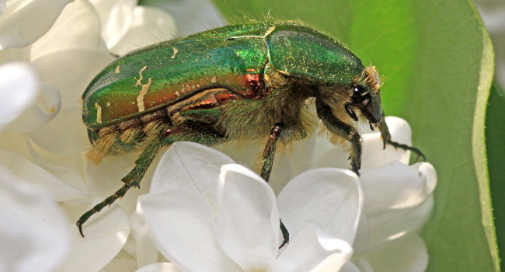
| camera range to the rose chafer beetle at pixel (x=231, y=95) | 6.3cm |
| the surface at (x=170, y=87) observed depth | 6.2cm |
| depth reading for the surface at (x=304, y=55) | 6.3cm |
